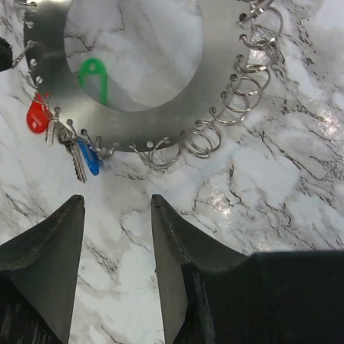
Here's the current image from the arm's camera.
The straight-line distance between the gripper tips and the blue-headed key at x=89, y=159 is 8.5 cm.
The distance from the fingertips to the red-headed key at x=38, y=116 is 12.9 cm.
